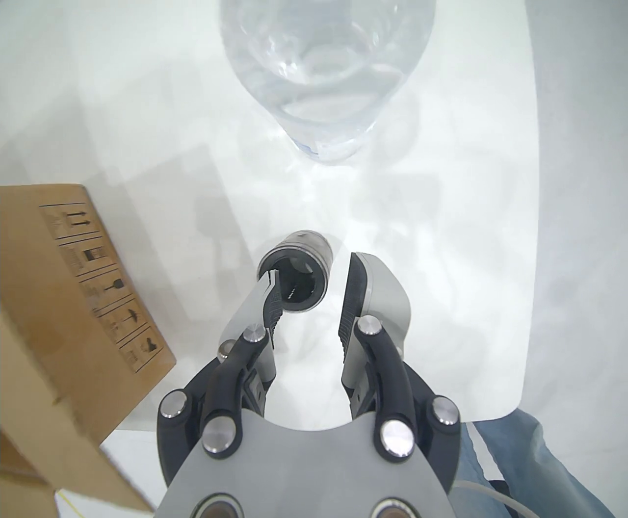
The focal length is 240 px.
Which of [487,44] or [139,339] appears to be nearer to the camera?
[487,44]

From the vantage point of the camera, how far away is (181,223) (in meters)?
0.250

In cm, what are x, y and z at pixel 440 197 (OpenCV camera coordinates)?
(11.3, -5.8, 20.3)

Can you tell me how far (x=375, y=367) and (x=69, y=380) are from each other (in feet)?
0.864

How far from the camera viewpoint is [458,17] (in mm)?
159

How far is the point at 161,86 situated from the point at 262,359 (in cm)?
26.4

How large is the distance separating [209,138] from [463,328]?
30.7cm

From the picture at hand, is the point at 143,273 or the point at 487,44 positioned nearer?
the point at 487,44

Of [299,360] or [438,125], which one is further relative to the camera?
[299,360]

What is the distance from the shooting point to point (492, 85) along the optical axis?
17.1 cm

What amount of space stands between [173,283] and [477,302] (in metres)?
0.323

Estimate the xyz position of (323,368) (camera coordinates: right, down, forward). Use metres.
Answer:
(0.016, 0.122, 0.283)

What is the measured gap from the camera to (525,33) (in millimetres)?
154

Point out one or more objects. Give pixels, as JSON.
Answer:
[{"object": "bottle", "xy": [326, 73]}, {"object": "cylinder", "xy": [298, 271]}]

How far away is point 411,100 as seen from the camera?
183 millimetres

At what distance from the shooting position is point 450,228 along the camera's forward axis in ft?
0.689

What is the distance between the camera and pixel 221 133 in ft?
0.703

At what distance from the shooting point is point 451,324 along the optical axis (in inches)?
9.39
